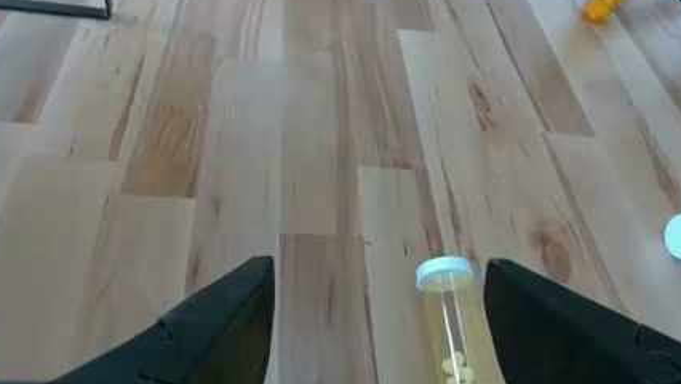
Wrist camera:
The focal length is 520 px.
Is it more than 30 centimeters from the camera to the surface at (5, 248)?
No
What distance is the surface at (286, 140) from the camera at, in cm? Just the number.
30.6
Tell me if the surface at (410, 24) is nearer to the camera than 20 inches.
Yes
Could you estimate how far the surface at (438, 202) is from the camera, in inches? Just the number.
11.7
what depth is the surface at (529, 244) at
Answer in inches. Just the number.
11.4
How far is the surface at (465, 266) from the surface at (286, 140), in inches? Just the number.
5.1
